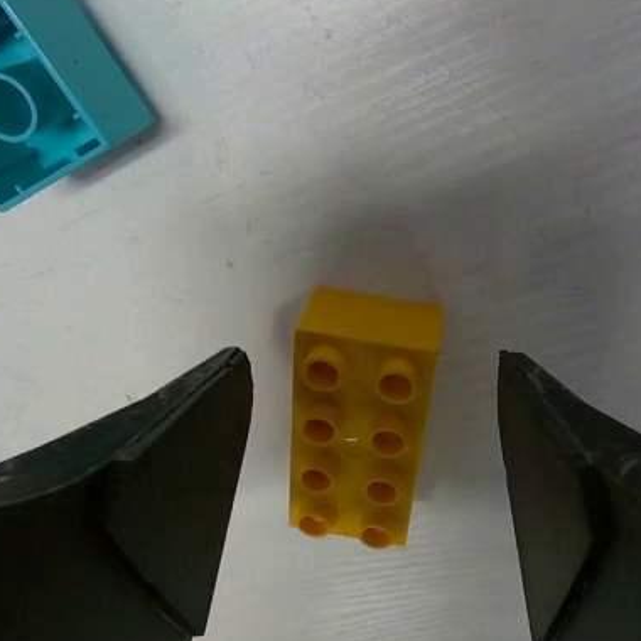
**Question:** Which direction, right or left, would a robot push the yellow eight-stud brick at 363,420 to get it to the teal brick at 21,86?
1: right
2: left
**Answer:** 2

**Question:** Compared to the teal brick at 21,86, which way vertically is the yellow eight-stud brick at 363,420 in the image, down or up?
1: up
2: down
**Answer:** 2

